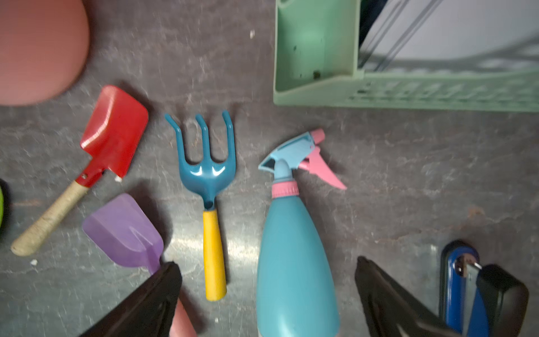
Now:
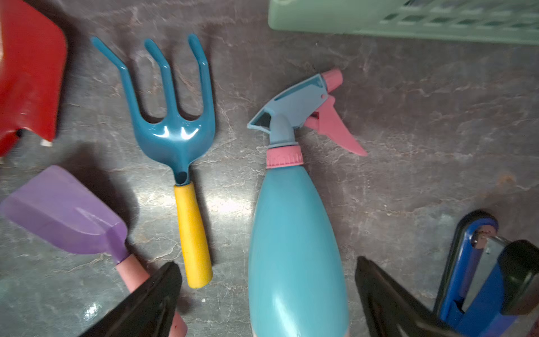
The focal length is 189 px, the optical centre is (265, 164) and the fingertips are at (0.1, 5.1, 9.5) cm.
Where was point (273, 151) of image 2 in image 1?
[276, 185]
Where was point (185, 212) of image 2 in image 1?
[209, 232]
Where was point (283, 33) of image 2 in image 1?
[283, 107]
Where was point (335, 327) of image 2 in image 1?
[326, 331]
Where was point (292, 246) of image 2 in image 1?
[289, 257]
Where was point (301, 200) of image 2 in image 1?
[297, 222]
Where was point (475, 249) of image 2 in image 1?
[462, 278]
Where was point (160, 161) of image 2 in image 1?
[195, 191]
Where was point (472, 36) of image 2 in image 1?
[415, 106]
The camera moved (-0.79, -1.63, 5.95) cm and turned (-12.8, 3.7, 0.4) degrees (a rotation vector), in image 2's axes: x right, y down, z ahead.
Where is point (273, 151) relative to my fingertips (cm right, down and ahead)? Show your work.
Match in image 1: (276, 185)
Lens distortion: small
Corrected for the turn = (276, 185) rotated by (12.8, -3.7, -0.4) degrees = (264, 143)
Parallax in x = 264 − 273 = -9 px, too small to triangulate
Estimated depth ≈ 15.5 cm
Right of the camera = (x − centre x) × depth / focal length = (273 − 265) × 15.5 / 189 = 0.7 cm
Down from the camera = (y − centre y) × depth / focal length = (151 − 164) × 15.5 / 189 = -1.1 cm
From the fingertips = (right, down, depth) − fingertips = (0.7, -1.1, 15.5) − (0.1, 5.1, 9.5) = (0.6, -6.2, 6.0) cm
Between the fingers? no
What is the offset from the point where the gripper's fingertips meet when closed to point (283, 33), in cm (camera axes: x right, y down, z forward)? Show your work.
Match in image 1: (283, 107)
Lens distortion: small, but non-square pixels can throw off triangulation
Estimated depth ≈ 15.8 cm
Right of the camera ≈ 1.4 cm
Down from the camera ≈ -10.2 cm
From the fingertips = (right, down, depth) − fingertips = (1.4, -10.2, 15.8) − (0.1, 5.1, 9.5) = (1.3, -15.3, 6.3) cm
Between the fingers? no
